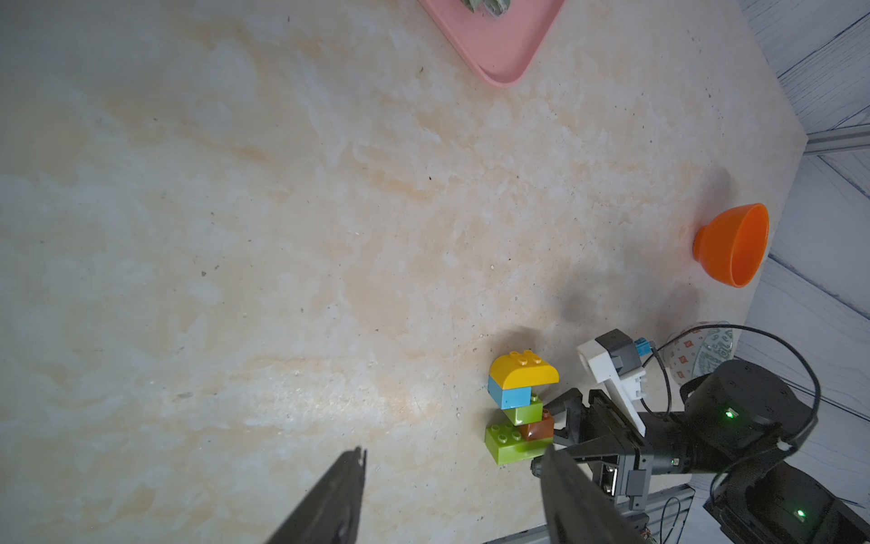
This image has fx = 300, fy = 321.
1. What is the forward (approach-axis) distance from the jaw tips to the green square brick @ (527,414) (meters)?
0.162 meters
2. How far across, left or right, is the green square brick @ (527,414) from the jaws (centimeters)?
right by 8.6 centimeters
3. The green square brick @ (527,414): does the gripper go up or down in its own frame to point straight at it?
down
